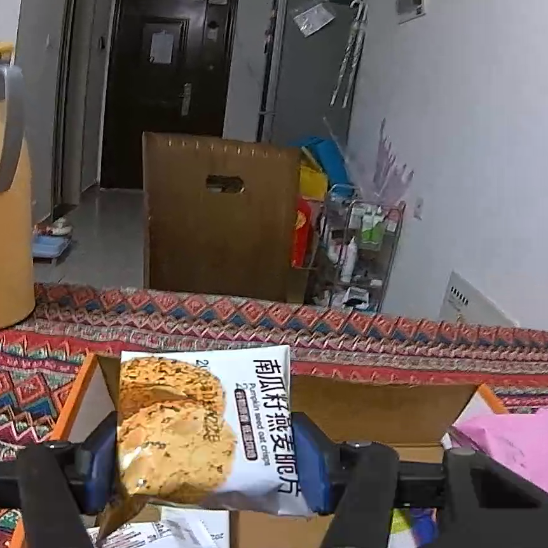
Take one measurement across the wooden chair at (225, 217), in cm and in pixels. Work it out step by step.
Actual span ≈ 37.2 cm
Edges: (145, 212), (296, 223)
Span in the image = √((296 - 145)² + (223 - 212)²) = 151 px
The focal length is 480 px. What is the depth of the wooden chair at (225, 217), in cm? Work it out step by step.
Distance from the camera = focal length × actual span / span in the image = 480 × 37.2 / 151 = 118.3 cm
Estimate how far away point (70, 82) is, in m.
3.42
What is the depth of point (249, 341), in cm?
54.0
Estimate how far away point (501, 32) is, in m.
1.11
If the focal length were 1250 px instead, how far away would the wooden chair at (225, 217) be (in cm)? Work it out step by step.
Distance from the camera = focal length × actual span / span in the image = 1250 × 37.2 / 151 = 307.9 cm
